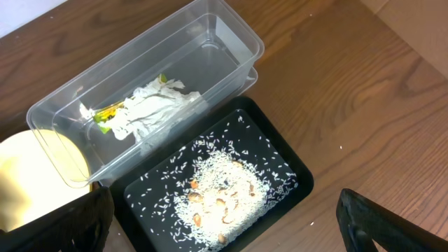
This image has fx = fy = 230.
Operator: what's the forward distance to the black tray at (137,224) from the fingertips along the gripper's pointing direction
A: 19 centimeters B: 34 centimeters C: 10 centimeters D: 6 centimeters
Robot: A
Operator: The black tray: left or right of the hand?
A: right B: left
Robot: B
